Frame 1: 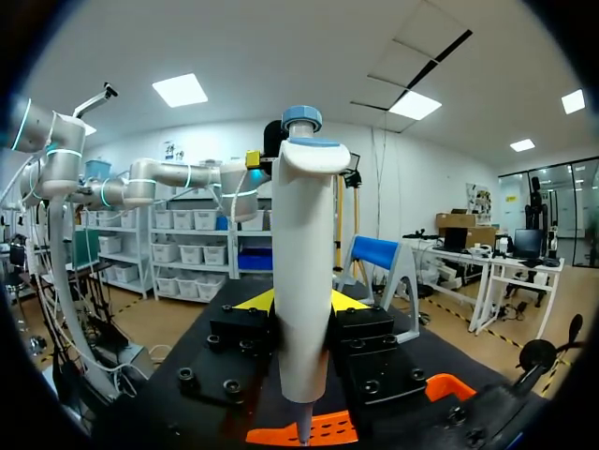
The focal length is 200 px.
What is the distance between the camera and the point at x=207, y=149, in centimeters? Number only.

259

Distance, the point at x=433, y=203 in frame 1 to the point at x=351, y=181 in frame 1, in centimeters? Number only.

188

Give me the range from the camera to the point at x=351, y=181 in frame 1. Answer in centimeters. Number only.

241

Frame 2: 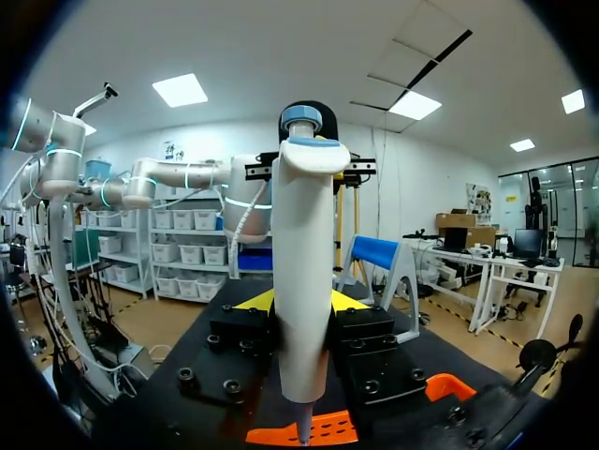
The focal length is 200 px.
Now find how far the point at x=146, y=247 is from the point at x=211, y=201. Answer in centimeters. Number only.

133

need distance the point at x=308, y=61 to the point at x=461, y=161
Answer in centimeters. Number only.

387

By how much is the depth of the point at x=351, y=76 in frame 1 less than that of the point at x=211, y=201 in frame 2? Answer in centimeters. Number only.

78

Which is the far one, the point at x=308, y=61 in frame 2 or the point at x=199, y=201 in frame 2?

point at x=199, y=201 in frame 2

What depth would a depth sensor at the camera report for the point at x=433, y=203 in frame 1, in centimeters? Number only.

304

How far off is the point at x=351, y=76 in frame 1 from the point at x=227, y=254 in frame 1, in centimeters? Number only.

253

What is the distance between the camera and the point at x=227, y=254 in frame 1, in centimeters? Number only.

228

